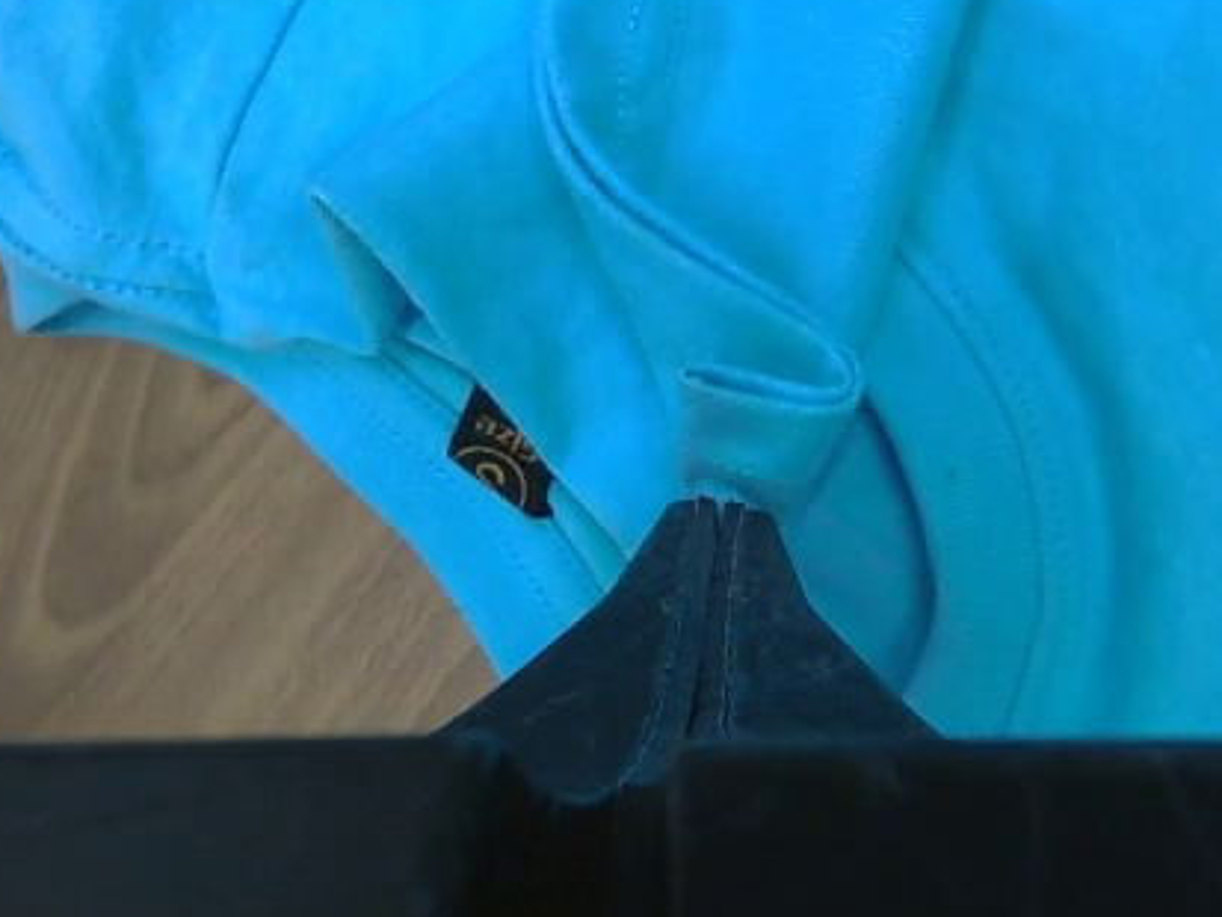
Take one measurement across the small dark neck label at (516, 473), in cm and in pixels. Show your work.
Actual size: about 2.0 cm
Edges: (460, 417), (554, 511)
Size in the image = sqrt((554 - 460)^2 + (511 - 417)^2) = 133 px
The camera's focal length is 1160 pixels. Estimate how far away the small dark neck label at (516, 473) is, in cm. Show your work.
Distance from the camera = focal length * actual size / size in the image = 1160 * 2.0 / 133 = 17.4 cm
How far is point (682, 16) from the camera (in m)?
0.153
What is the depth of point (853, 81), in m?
0.149
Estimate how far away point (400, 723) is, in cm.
19.1
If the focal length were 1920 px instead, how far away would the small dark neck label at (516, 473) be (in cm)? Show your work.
Distance from the camera = focal length * actual size / size in the image = 1920 * 2.0 / 133 = 28.9 cm
